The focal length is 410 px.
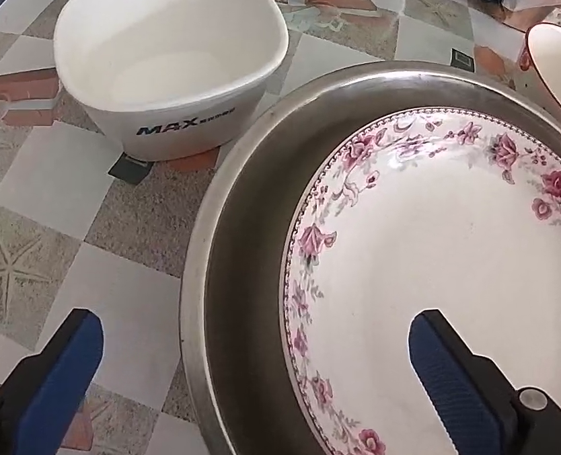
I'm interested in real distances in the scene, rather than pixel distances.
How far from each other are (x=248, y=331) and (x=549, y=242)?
0.523ft

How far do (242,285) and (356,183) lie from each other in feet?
0.220

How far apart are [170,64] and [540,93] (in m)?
0.224

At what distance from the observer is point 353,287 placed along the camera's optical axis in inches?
6.23

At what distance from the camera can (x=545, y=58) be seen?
0.241 meters

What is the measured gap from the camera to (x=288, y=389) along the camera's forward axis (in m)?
0.118

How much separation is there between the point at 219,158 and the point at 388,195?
0.301 ft

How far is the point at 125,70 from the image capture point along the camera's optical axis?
0.224m

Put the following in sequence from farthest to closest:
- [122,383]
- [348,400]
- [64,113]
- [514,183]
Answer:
[64,113], [514,183], [122,383], [348,400]

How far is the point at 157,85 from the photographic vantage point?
226mm

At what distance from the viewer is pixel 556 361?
6.26 inches

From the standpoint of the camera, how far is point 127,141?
0.179 m

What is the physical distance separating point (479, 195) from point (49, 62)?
27.1cm

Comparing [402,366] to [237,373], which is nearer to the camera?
[237,373]

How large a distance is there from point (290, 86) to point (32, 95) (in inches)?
6.47

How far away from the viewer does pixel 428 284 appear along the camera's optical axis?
0.553ft

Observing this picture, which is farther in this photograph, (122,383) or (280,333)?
(122,383)

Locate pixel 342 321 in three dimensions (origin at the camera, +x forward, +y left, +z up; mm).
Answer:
(150, -23, -35)

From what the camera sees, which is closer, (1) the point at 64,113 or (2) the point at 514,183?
(2) the point at 514,183

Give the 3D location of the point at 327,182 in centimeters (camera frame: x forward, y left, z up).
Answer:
(15.2, -1.7, 1.7)

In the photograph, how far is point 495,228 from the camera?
182 millimetres

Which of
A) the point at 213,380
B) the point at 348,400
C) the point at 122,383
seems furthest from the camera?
the point at 122,383

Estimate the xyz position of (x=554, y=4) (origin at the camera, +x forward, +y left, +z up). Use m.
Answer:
(0.257, -0.239, 0.183)
